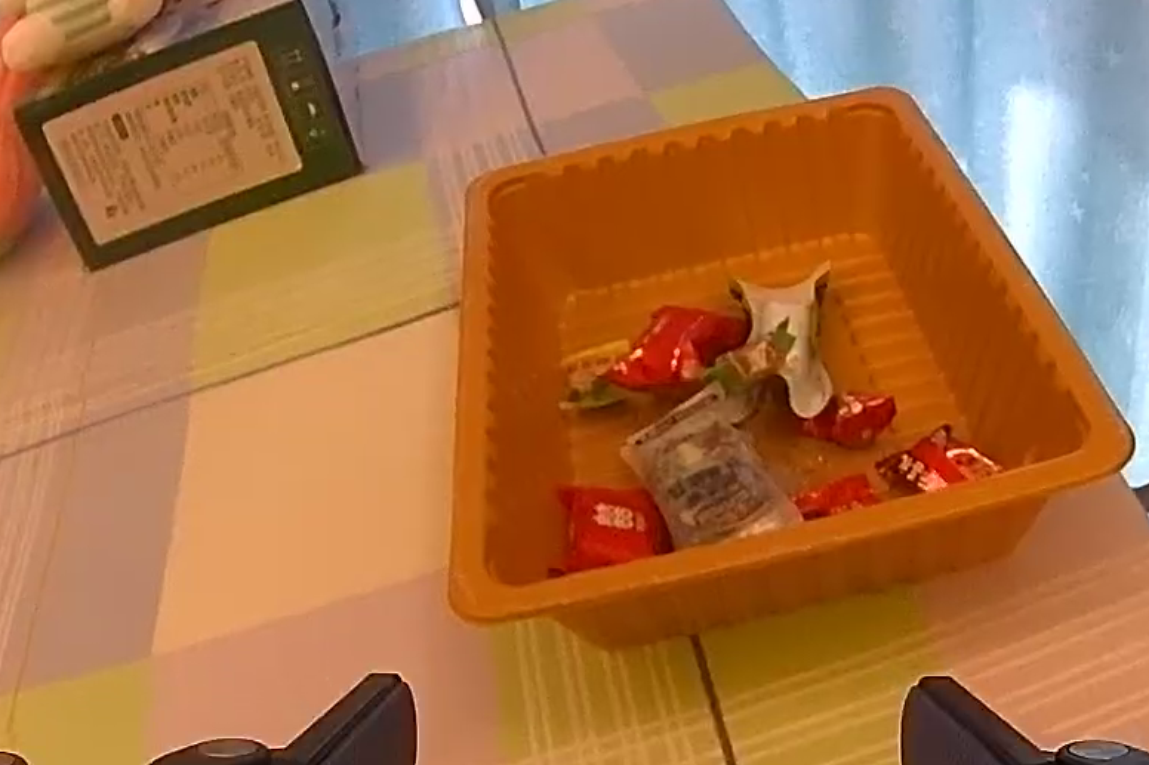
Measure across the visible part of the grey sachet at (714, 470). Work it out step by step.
Physical size ≈ 4.1 cm
Edges: (654, 499), (757, 451)
Size in pixels = √((757 − 654)² + (499 − 451)²) = 114 px
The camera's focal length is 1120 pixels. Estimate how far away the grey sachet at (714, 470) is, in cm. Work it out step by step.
Distance from the camera = focal length × physical size / size in pixels = 1120 × 4.1 / 114 = 40.3 cm
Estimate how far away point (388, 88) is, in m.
0.790
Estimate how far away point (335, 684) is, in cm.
39.8
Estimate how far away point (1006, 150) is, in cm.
103.8
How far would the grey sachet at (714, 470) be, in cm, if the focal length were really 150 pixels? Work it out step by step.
Distance from the camera = focal length × physical size / size in pixels = 150 × 4.1 / 114 = 5.4 cm
